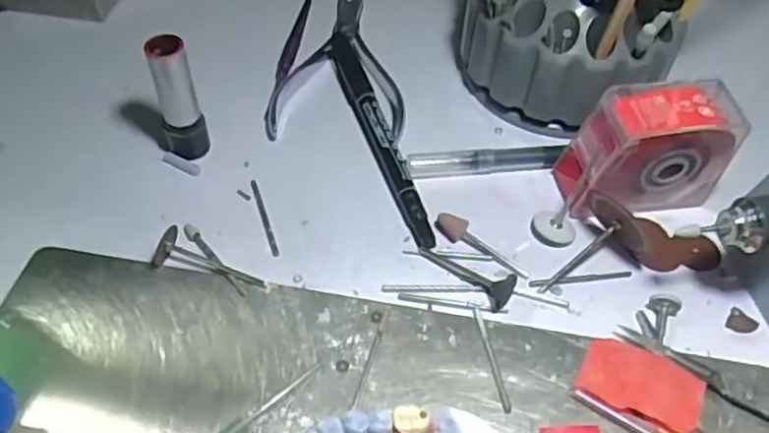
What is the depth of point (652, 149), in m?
0.273
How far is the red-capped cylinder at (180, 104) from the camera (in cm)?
29.2
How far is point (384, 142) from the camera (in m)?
0.315
